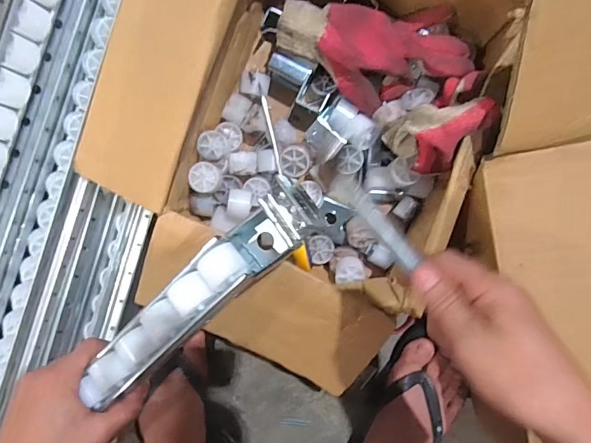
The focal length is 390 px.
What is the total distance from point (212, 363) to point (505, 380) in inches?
15.24

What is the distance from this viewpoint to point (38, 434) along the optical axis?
1.026ft

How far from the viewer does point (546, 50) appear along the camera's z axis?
315 millimetres

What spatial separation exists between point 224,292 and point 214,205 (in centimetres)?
18.6

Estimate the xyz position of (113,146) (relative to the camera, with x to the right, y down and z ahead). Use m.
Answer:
(-0.191, -0.078, 0.413)

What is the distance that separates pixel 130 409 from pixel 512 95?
432mm

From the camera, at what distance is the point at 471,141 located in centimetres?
39.2

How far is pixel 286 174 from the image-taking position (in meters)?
0.464

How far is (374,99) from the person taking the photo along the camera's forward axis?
447 millimetres

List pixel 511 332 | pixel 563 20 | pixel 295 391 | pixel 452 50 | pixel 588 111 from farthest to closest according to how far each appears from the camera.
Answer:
pixel 295 391
pixel 452 50
pixel 588 111
pixel 563 20
pixel 511 332

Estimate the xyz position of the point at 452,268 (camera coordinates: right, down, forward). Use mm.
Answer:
(106, 32, 268)

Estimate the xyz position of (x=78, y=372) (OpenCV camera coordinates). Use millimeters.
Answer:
(-190, 132, 344)

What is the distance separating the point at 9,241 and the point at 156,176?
20.3cm

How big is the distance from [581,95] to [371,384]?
0.399 m

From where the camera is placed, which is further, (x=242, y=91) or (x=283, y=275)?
(x=242, y=91)

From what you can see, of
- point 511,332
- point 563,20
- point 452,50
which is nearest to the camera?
point 511,332

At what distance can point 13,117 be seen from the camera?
40.9 centimetres

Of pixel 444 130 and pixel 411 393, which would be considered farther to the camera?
pixel 411 393

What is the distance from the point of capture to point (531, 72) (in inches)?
12.67

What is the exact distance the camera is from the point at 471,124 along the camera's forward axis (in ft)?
1.201

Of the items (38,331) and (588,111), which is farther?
(38,331)

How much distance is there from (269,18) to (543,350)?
419 mm

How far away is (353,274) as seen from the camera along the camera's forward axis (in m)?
0.457
